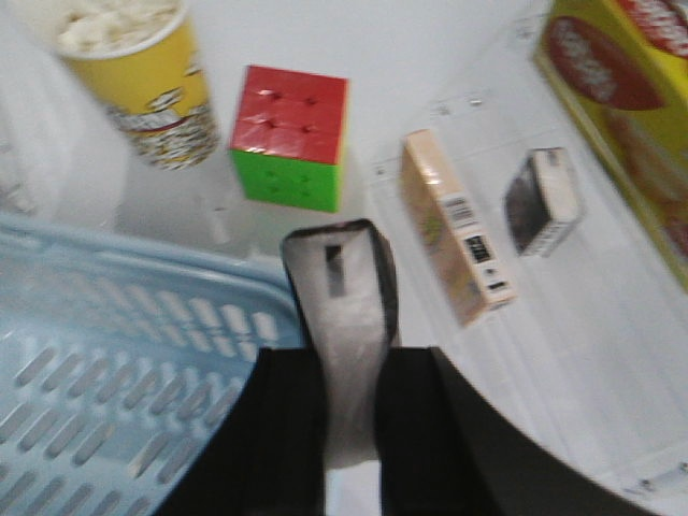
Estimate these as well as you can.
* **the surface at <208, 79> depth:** 21.8 inches.
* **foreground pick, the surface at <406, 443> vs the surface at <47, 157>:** The surface at <406, 443>.
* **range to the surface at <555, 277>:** 19.2 inches.
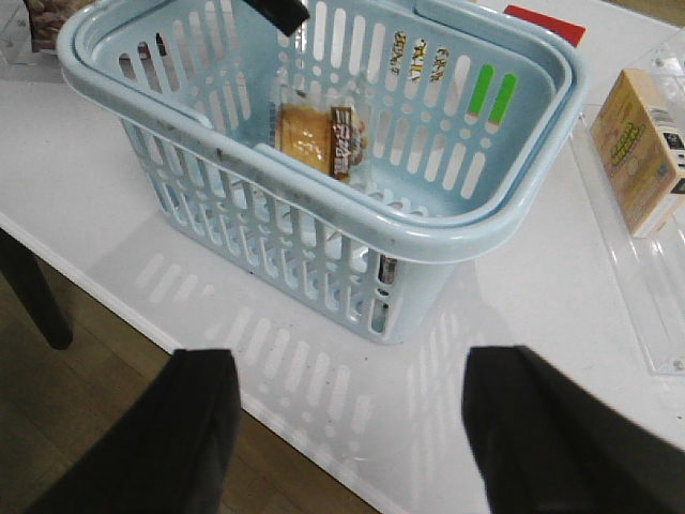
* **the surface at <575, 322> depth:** 17.7 inches.
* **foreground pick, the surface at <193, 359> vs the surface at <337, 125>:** The surface at <193, 359>.
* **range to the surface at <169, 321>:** 16.8 inches.
